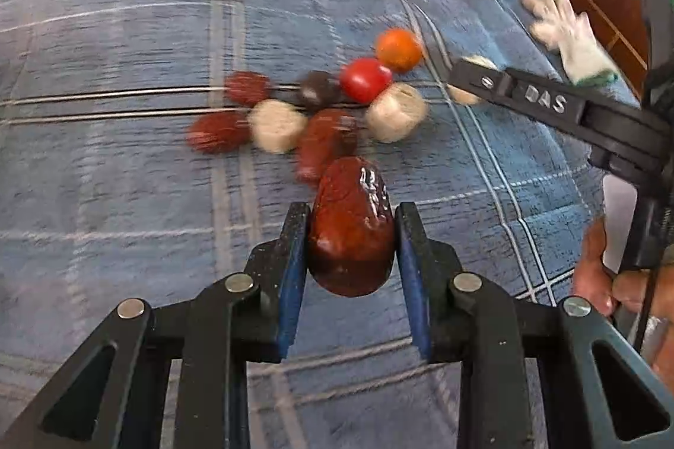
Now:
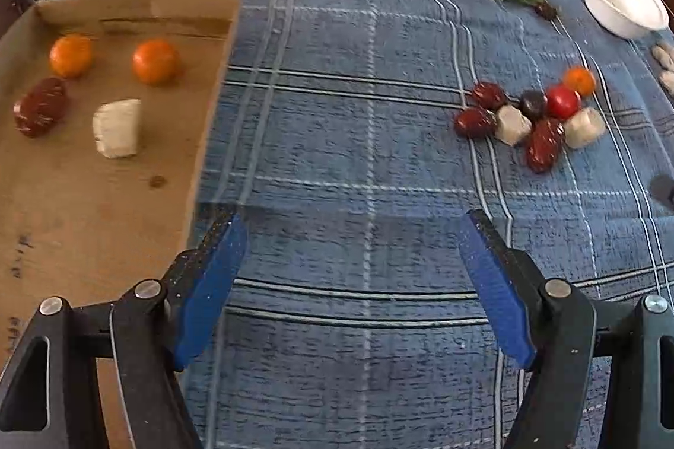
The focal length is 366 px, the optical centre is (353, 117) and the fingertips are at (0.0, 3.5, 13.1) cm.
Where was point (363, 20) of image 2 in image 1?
[109, 20]
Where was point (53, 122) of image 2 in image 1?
out of view
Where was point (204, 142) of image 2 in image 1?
out of view
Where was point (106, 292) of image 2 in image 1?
out of view
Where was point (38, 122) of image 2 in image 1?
out of view
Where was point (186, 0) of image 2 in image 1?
out of view
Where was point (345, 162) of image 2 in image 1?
[57, 207]
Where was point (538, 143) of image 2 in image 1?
[308, 147]
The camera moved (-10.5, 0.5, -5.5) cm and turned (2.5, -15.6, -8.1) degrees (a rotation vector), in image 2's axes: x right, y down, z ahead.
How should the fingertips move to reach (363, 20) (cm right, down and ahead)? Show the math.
Same point in image 1: (109, 20)
Lens distortion: too large to triangulate
Depth ≈ 29.6 cm
Right of the camera ≈ 0.9 cm
Down from the camera ≈ -8.0 cm
From the fingertips = (right, down, depth) - fingertips = (0.9, -8.0, 29.6) - (0.0, 3.5, 13.1) = (0.9, -11.5, 16.5) cm
Between the fingers? no
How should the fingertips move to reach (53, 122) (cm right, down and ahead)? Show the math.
Same point in image 1: out of view, so can't triangulate
Depth ≈ 18.5 cm
Right of the camera ≈ -20.3 cm
Down from the camera ≈ 0.3 cm
From the fingertips = (right, down, depth) - fingertips = (-20.3, 0.3, 18.5) - (0.0, 3.5, 13.1) = (-20.3, -3.2, 5.4) cm
Between the fingers? no
